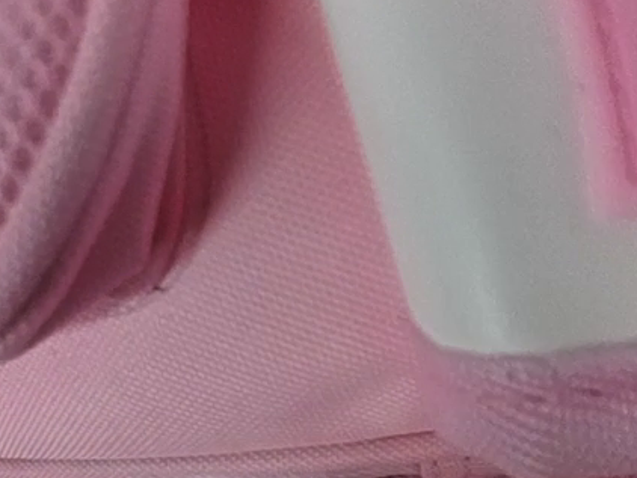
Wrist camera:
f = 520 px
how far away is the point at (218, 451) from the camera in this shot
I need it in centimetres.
Looks like 7.4 cm.
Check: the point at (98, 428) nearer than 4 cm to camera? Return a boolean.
False
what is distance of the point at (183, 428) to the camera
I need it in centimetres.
It's about 7.3 cm away.
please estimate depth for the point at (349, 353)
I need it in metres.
0.069 m, roughly.
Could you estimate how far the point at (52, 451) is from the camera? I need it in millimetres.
About 78 mm from the camera.
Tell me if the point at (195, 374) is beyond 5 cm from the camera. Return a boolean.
True
